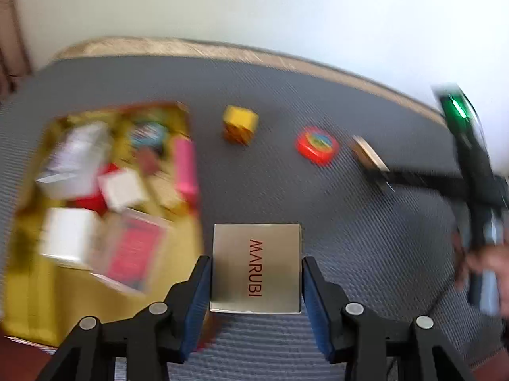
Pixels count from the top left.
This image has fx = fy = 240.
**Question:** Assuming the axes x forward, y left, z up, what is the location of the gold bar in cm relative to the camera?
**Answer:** (28.5, -14.6, 4.9)

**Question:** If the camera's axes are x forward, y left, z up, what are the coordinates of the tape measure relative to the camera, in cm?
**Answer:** (29.0, -7.7, 6.2)

